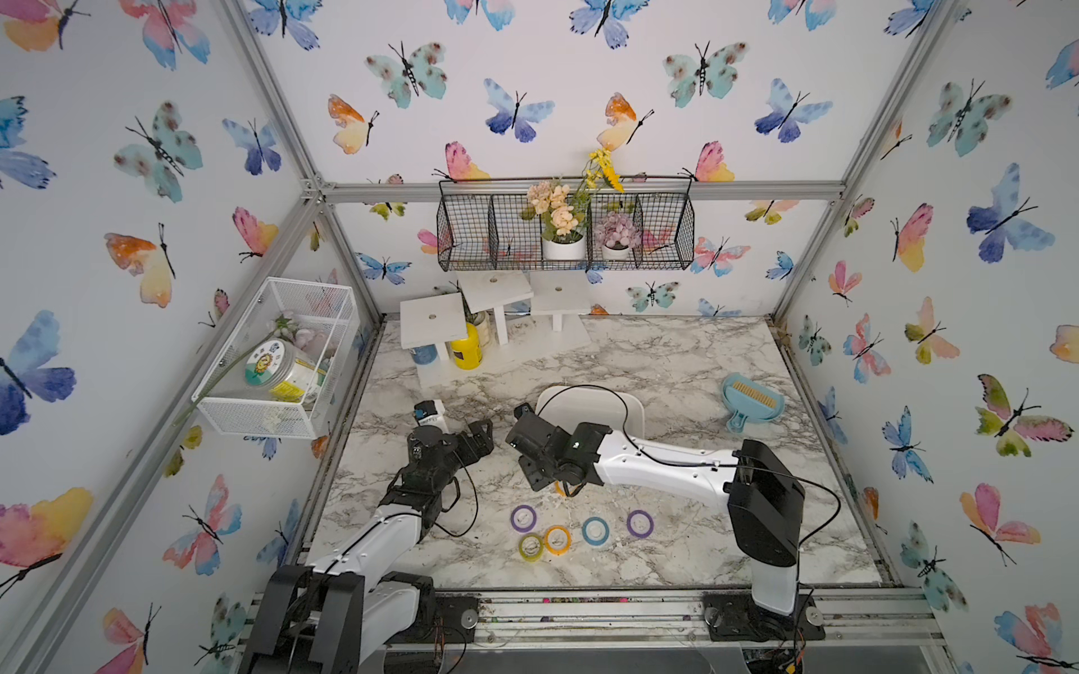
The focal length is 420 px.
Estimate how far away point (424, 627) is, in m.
0.675
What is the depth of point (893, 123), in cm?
83.1
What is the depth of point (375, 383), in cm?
109.2
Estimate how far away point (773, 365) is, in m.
1.131
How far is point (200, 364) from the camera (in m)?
0.620
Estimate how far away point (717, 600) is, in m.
0.769
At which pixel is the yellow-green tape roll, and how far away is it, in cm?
(530, 558), 81.8 cm
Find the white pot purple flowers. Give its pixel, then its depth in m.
(616, 234), 0.887 m
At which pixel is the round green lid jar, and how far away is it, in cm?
(272, 362), 64.3 cm
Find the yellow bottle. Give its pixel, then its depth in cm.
(467, 354), 103.9 cm
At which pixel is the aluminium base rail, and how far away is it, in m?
(870, 620), 0.759 m
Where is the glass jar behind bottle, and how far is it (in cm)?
(485, 319), 111.1 cm
